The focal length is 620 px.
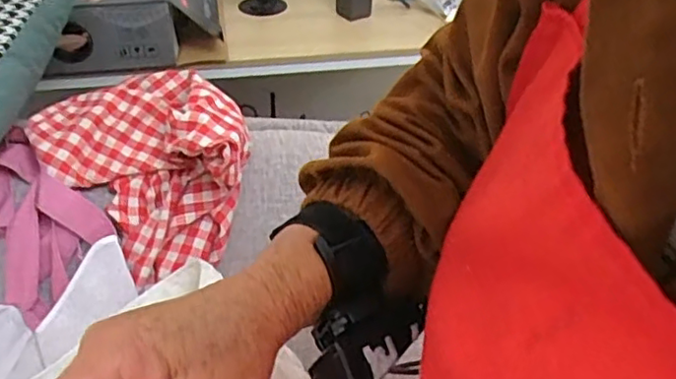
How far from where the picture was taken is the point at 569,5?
0.799ft

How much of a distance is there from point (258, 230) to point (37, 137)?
0.905 feet

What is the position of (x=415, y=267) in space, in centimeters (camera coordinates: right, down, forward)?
(4.4, 4.4, 35.9)

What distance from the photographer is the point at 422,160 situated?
0.344 m

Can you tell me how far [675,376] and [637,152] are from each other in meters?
0.058

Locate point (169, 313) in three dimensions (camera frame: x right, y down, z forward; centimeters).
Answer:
(-7.8, 5.7, 28.7)

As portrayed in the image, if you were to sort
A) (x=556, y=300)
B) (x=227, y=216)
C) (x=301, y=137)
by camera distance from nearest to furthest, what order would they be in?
1. (x=556, y=300)
2. (x=227, y=216)
3. (x=301, y=137)

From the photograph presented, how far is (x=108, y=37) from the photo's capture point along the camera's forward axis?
0.905 meters

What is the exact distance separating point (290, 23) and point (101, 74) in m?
0.355

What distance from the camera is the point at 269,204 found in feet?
2.500

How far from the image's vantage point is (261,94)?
4.366 feet

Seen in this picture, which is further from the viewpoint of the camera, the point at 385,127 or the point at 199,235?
the point at 199,235

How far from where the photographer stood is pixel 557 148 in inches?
7.71

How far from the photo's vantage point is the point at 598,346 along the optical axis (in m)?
0.184

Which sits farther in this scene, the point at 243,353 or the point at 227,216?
the point at 227,216

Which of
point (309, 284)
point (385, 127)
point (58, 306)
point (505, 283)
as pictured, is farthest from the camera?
point (58, 306)

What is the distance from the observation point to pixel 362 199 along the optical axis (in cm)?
34.3

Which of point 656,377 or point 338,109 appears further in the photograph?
point 338,109

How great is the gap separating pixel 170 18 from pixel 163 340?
0.740 metres

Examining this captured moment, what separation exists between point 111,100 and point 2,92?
0.125m

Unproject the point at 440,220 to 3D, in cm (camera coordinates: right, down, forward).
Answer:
(5.5, 1.6, 34.0)

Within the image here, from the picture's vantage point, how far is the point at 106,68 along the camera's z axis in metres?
0.947

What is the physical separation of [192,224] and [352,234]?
42.1 cm
